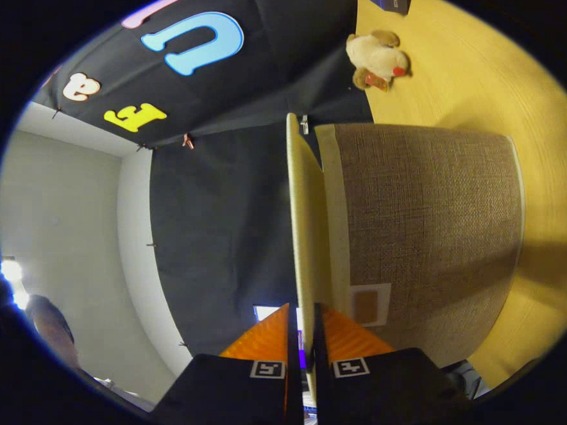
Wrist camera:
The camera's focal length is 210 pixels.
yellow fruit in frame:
no
woven-fabric storage box visible:
yes
depth of pixel (455, 160):
0.10 meters
